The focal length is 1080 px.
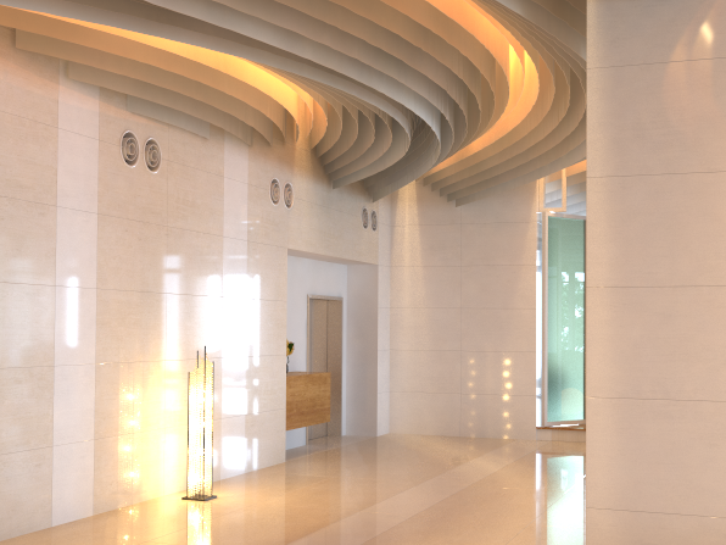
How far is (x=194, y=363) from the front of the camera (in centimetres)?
1088

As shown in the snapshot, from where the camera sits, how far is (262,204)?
492 inches

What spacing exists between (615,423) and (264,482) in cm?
587

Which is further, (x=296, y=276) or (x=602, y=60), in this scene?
(x=296, y=276)

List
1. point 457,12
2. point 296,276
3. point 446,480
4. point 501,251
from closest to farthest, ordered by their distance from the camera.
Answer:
1. point 457,12
2. point 446,480
3. point 296,276
4. point 501,251

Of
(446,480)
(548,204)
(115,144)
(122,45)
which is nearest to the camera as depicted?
(122,45)

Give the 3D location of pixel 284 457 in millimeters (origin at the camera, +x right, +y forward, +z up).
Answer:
(-954, 13015, -2245)

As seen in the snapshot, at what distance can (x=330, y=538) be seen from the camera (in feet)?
27.4

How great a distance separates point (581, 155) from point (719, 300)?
20.2 ft

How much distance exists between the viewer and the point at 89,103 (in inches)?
361

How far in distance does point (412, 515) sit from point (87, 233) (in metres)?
3.73

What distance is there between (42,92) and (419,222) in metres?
9.07

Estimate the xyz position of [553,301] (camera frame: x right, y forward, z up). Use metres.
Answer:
(2.85, 16.39, -0.44)

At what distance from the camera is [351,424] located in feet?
54.1

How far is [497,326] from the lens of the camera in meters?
16.4

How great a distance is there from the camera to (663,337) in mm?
6088

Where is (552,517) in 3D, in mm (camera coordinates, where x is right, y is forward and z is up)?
(1643, 9469, -2132)

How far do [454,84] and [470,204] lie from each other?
7030 mm

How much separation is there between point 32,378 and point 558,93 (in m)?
6.08

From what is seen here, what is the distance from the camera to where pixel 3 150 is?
806cm

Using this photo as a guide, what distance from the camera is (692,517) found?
5986 millimetres

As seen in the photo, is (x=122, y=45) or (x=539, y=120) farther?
(x=539, y=120)

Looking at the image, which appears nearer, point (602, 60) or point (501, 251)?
point (602, 60)
